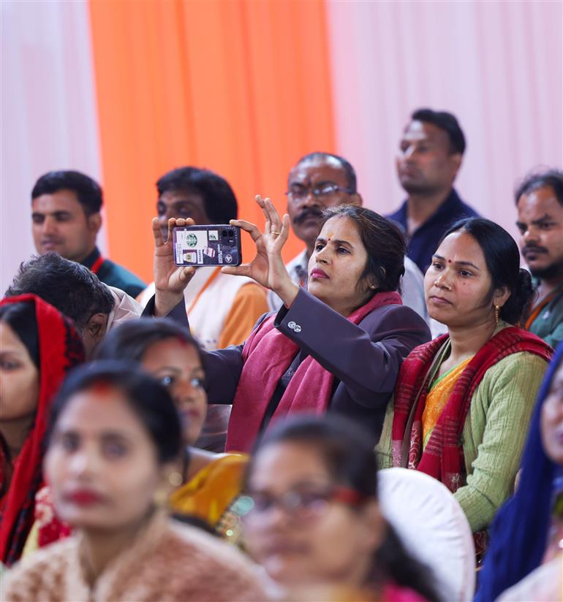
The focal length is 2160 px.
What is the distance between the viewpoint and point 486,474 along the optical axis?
525 centimetres

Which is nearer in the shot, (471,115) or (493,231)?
(493,231)

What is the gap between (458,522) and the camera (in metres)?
3.87

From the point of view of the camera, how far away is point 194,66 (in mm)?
10820

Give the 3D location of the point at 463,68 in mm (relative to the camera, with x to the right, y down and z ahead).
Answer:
(941, -1201, 11141)

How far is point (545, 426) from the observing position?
12.0 feet

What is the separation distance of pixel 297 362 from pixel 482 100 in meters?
5.18

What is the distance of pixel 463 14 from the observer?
11062mm

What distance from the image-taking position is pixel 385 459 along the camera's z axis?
584 cm

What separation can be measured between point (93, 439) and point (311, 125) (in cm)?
816

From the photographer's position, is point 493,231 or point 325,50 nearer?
point 493,231

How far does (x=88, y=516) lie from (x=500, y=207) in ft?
27.4

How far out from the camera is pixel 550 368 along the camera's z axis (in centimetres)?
385

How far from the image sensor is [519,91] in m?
11.2

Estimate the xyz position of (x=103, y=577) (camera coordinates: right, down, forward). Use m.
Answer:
(-0.26, 0.40, 3.13)

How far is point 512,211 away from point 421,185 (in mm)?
1891

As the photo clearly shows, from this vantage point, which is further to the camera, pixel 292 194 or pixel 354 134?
pixel 354 134

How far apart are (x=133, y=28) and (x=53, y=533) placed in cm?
689

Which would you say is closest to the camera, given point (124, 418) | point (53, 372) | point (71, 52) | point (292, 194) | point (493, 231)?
point (124, 418)

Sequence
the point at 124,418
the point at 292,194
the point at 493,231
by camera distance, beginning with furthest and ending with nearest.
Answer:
the point at 292,194 > the point at 493,231 > the point at 124,418

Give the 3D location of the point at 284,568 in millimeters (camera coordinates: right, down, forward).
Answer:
(3, 354, 2857)

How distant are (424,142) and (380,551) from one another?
21.5 ft

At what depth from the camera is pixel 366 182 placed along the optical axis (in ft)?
37.1
